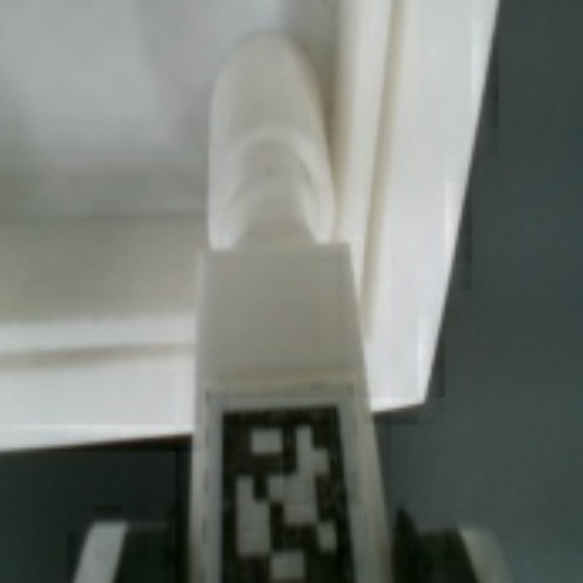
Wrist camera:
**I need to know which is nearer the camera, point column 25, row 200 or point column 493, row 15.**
point column 493, row 15

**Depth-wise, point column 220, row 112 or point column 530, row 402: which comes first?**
point column 220, row 112

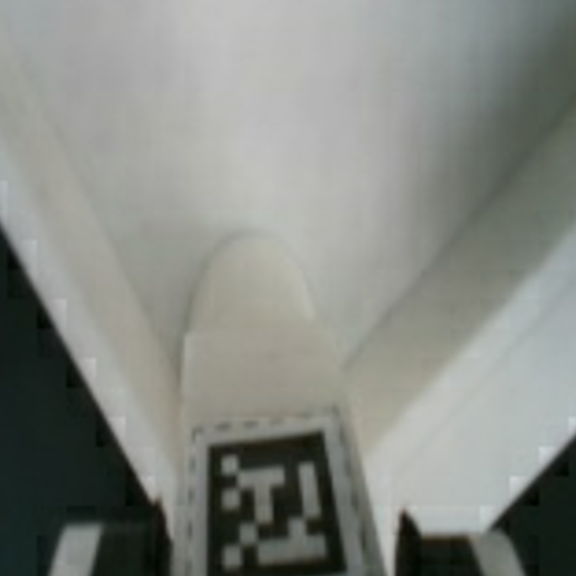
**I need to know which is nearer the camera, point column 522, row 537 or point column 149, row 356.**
point column 149, row 356

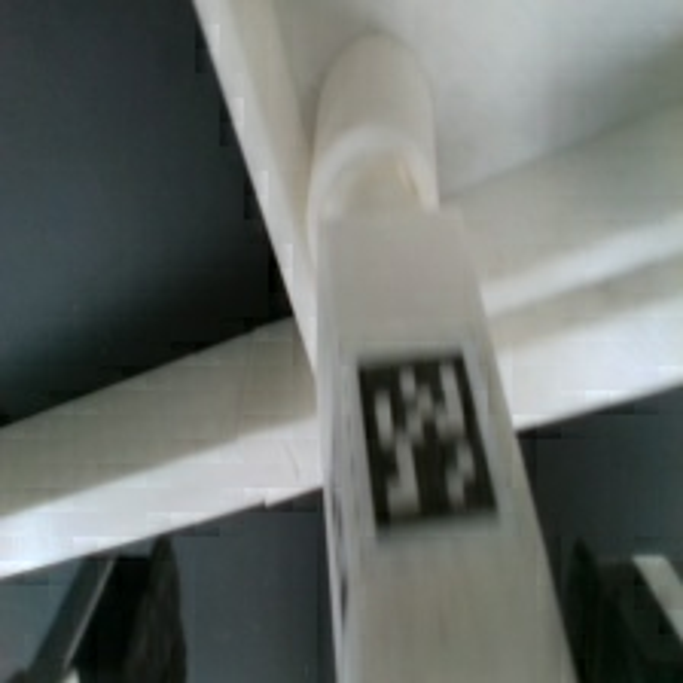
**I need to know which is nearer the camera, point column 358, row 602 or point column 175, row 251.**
point column 358, row 602

